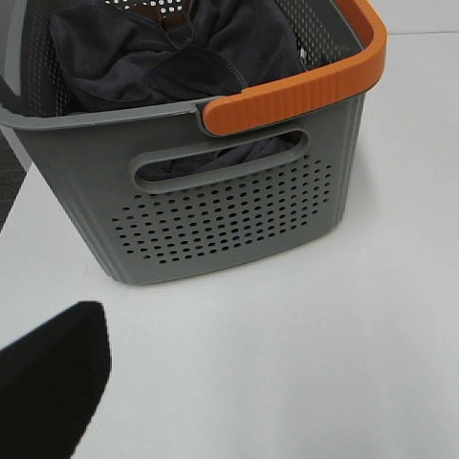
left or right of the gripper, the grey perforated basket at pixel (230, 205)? I'd say left.
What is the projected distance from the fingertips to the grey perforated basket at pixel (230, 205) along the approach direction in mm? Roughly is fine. Something like 234 mm.
